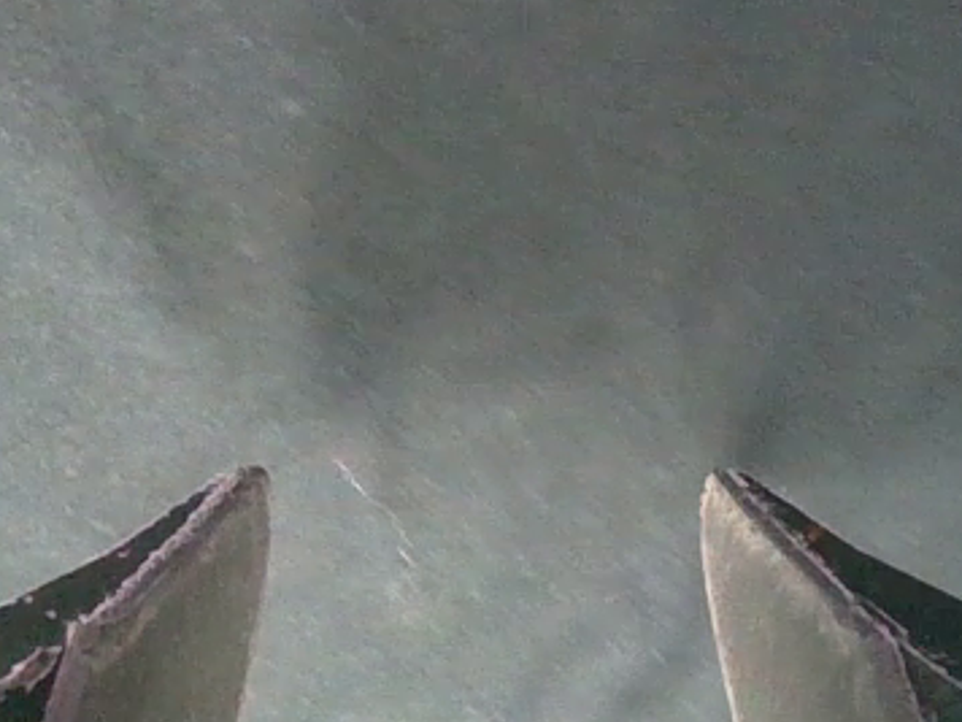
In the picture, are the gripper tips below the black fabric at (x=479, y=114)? yes
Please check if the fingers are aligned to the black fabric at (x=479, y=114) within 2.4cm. no
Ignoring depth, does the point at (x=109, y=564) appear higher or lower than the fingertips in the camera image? lower
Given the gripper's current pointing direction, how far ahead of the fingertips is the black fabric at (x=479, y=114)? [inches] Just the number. 1.1
